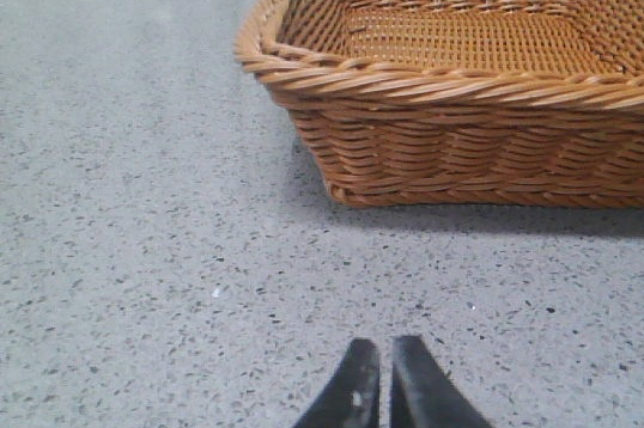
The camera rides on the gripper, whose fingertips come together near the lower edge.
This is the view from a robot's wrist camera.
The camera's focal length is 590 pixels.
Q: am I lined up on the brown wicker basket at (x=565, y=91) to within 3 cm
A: nope
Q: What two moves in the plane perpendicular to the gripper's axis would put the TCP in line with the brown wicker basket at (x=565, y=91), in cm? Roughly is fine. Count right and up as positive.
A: (6, 5)
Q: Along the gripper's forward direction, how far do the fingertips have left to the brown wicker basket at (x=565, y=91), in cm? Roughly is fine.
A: 9
